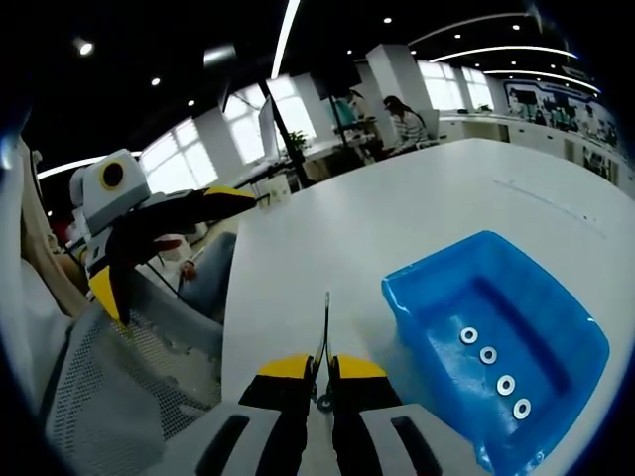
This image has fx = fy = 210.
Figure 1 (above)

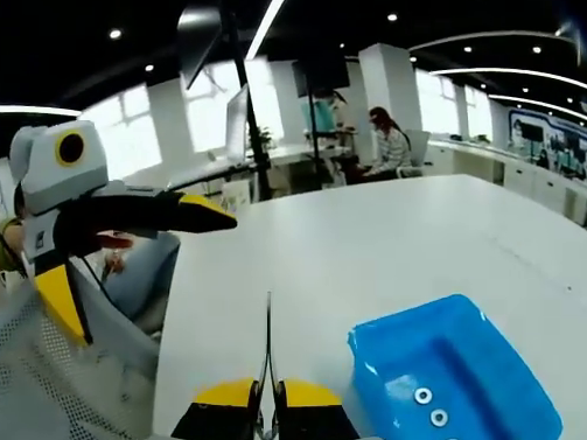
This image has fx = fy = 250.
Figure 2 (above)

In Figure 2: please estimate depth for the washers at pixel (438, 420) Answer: 11.7 cm
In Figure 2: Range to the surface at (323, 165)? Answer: 238.6 cm
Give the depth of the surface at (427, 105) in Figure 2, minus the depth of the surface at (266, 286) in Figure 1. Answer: 410.8 cm
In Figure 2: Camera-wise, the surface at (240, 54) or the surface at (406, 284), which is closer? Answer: the surface at (406, 284)
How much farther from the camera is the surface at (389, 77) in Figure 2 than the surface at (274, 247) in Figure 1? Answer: 290.2 cm
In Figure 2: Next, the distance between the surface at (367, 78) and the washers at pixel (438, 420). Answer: 469.7 cm
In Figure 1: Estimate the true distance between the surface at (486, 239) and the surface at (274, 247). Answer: 33.7 cm
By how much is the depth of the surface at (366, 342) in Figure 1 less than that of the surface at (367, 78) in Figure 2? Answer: 358.5 cm
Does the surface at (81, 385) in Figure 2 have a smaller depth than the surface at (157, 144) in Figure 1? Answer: yes
